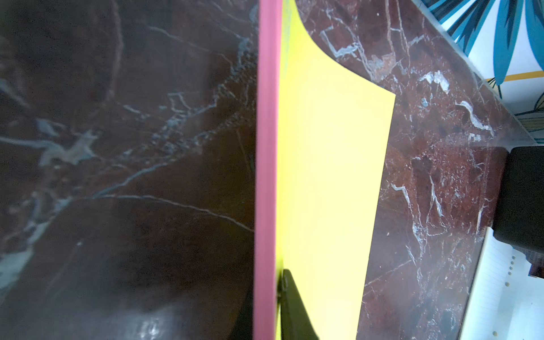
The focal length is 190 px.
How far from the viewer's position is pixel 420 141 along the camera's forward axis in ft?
0.604

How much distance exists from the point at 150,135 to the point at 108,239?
4.4cm

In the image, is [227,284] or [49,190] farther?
[227,284]

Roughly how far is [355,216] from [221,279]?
0.346 feet

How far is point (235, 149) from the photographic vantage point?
0.101 meters

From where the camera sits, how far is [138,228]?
3.33 inches

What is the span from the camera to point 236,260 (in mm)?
106

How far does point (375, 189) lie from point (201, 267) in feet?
0.460

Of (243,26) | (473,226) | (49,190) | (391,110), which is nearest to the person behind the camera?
(49,190)

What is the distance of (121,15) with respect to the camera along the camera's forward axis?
0.076 m

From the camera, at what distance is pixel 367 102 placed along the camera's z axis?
144mm

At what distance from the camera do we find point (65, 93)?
71 mm

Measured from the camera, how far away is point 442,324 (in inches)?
9.65

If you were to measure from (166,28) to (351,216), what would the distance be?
0.505ft

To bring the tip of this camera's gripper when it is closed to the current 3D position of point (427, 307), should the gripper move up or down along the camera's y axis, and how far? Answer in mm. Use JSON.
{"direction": "down", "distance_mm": 101}

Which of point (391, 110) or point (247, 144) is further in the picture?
point (391, 110)

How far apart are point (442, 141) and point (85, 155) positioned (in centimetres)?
28.9

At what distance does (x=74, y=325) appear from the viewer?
0.077 metres

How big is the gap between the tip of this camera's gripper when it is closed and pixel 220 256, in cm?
2.9

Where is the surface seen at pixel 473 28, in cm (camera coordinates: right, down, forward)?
(22.8, -14.8, 21.4)

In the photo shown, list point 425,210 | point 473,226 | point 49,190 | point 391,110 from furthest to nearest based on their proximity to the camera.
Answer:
point 473,226, point 425,210, point 391,110, point 49,190

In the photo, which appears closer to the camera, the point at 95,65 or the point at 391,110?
the point at 95,65

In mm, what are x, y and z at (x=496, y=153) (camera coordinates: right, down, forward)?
(332, -22, 280)

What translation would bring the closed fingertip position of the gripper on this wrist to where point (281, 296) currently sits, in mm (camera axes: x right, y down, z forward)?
(4, -3, -19)

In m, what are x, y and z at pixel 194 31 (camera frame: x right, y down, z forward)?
(-0.035, -0.060, 0.088)

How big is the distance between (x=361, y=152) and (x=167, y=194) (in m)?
0.132

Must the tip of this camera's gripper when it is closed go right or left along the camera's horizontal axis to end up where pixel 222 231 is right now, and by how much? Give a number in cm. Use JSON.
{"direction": "left", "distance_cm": 2.6}
